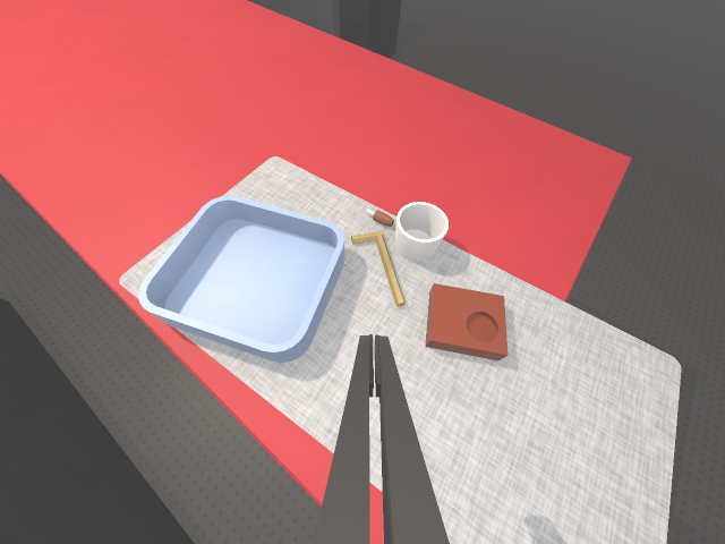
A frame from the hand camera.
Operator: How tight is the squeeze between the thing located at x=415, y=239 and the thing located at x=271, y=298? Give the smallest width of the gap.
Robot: about 2 in
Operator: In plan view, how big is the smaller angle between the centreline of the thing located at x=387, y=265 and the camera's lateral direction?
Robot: about 77°
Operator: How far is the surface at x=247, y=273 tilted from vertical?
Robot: about 90°
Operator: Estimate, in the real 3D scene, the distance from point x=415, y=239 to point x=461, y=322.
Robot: about 3 in
